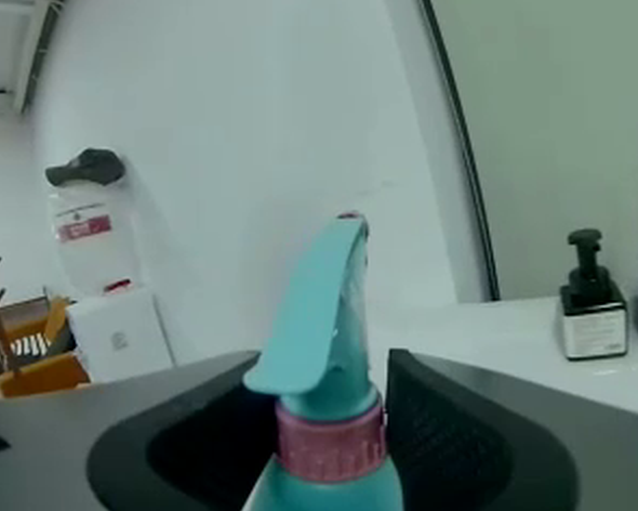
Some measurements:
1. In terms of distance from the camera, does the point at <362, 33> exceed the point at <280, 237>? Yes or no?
no
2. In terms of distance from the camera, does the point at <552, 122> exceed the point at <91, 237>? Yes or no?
no
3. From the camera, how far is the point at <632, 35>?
294 millimetres
